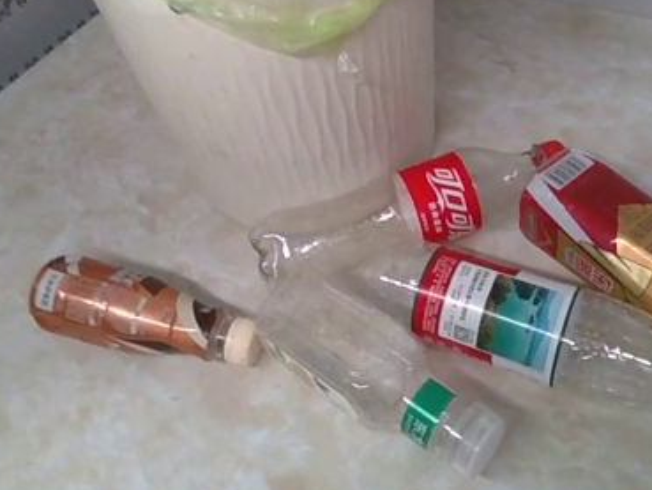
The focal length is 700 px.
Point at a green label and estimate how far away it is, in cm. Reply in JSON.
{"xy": [432, 398], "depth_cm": 39.6}
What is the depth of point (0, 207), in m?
0.65
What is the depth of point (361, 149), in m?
0.51
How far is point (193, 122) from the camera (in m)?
0.49
